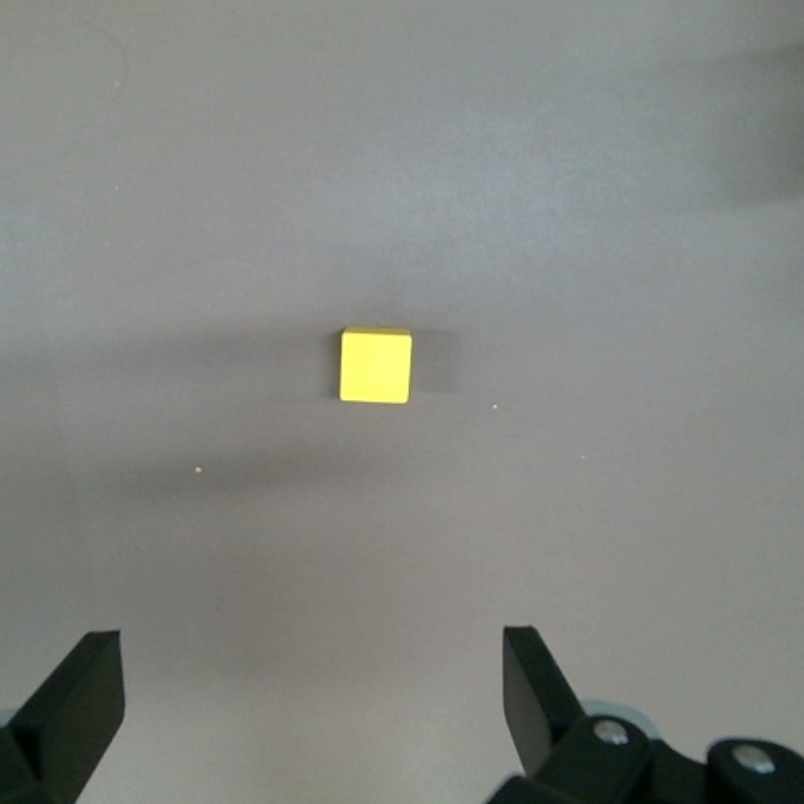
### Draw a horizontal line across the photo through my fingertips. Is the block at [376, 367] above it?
Yes.

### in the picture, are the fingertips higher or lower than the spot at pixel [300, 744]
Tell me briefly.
The fingertips are higher in the picture.

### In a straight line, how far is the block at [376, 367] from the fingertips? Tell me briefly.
The gap between the jaw tips and the block at [376, 367] is about 312 mm.

